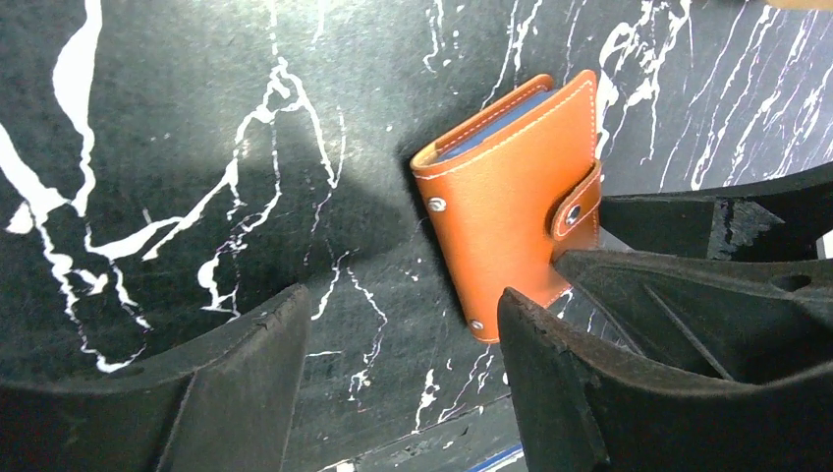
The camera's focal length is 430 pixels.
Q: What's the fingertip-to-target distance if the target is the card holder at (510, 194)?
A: 2.1 inches from the fingertips.
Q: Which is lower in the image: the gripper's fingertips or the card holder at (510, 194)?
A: In the image, the gripper's fingertips appear lower than the card holder at (510, 194).
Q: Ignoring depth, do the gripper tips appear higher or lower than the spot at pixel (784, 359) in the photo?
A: The gripper tips are higher in the photo.
